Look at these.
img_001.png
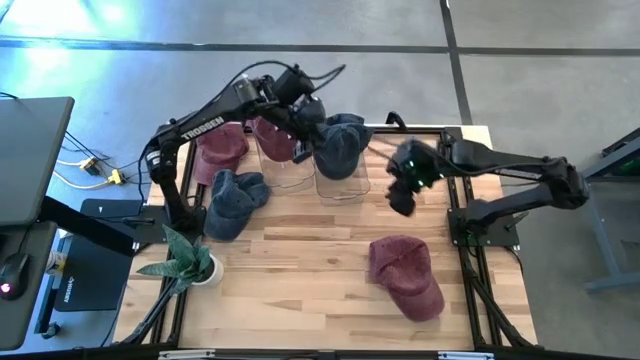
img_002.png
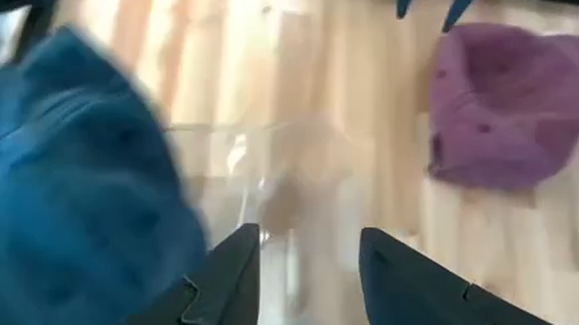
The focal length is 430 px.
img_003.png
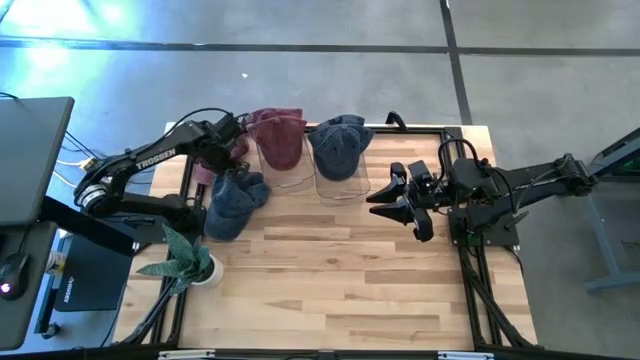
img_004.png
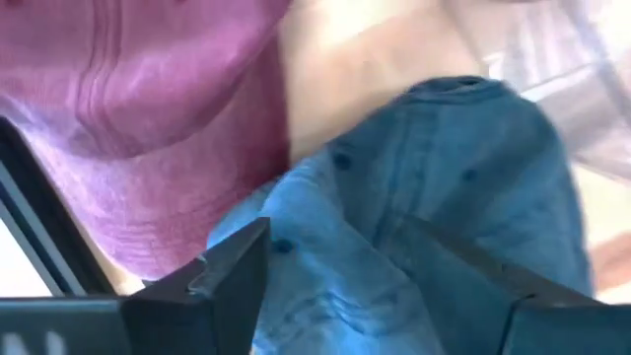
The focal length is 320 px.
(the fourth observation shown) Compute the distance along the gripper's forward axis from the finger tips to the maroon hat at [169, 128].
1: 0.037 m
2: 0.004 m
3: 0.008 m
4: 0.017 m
1
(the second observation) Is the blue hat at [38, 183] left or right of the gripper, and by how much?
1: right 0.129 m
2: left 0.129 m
2
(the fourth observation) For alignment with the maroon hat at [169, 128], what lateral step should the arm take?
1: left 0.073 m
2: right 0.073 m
1
